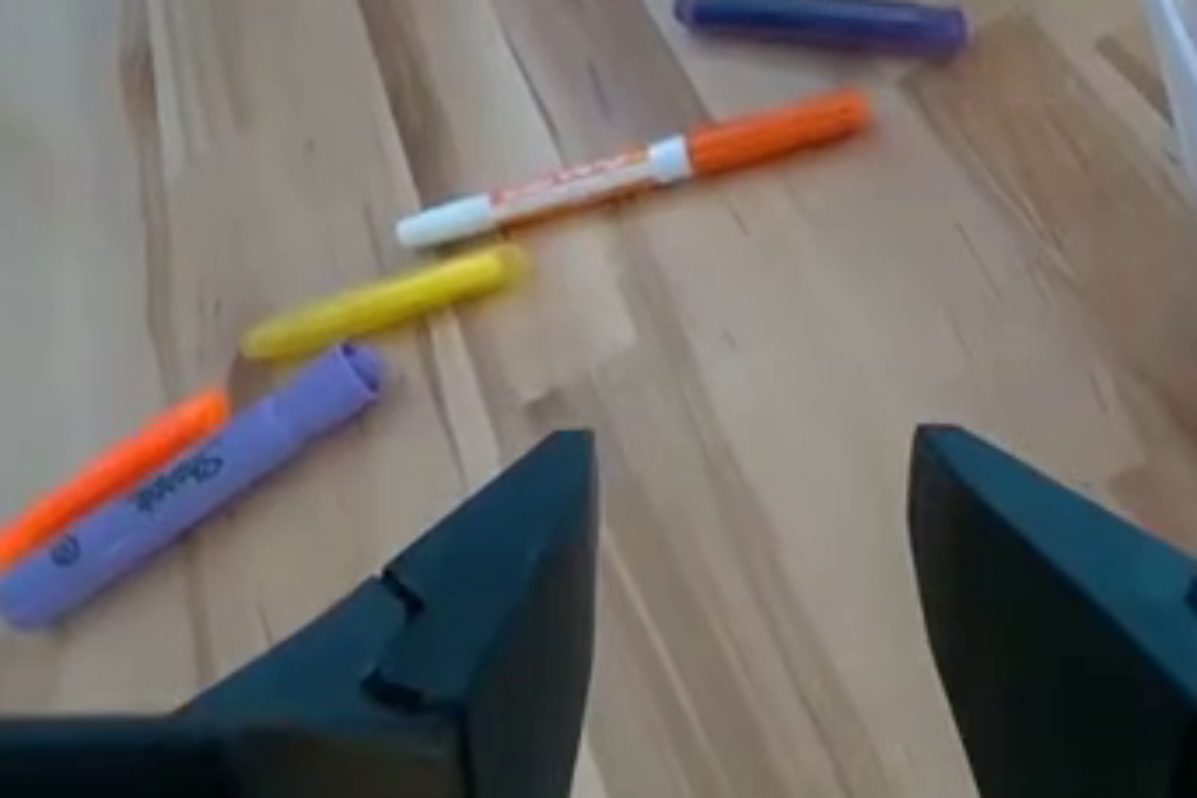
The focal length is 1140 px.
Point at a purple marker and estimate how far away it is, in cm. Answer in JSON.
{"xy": [330, 393], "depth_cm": 29.8}
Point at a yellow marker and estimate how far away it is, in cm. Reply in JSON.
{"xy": [477, 274], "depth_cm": 30.8}
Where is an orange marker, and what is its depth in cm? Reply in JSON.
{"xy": [190, 421], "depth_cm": 32.0}
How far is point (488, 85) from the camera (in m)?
0.356
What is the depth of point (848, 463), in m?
0.244
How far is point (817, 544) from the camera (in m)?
0.238
